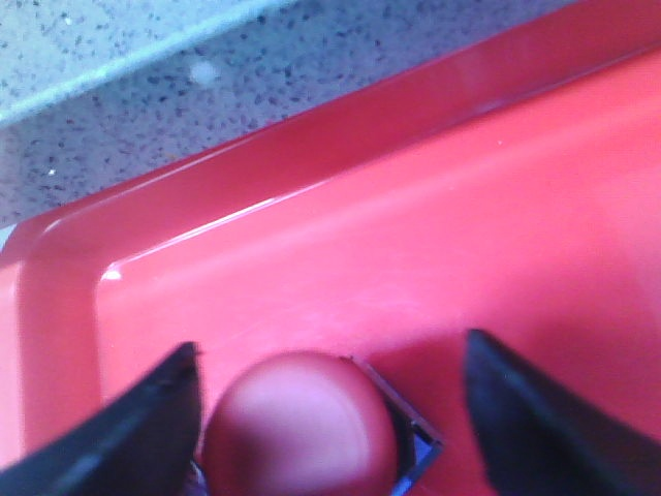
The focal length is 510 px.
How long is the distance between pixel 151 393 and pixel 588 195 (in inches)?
5.85

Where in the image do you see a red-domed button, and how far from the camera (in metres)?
(298,430), 0.094 metres

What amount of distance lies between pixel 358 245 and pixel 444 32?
7.9 cm

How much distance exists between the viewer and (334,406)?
9.3 centimetres

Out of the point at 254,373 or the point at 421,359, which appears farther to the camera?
the point at 421,359

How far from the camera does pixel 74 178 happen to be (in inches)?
5.88

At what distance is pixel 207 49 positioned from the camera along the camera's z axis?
4.64 inches

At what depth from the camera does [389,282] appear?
0.585ft

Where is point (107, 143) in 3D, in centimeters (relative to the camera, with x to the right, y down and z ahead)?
(-5.9, -2.5, 13.9)

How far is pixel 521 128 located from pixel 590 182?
0.030 metres

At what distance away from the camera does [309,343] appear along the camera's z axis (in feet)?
0.587

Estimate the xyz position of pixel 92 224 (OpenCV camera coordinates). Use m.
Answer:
(-0.086, -0.004, 0.188)

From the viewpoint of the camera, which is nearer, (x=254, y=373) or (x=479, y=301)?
(x=254, y=373)

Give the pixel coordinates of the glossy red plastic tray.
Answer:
(362, 207)

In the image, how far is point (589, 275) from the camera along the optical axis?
0.533 ft

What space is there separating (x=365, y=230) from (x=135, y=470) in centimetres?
12.1

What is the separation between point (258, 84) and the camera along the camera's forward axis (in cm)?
13.3

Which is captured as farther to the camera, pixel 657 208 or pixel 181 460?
pixel 657 208

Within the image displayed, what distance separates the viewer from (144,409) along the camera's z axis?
8.5 centimetres
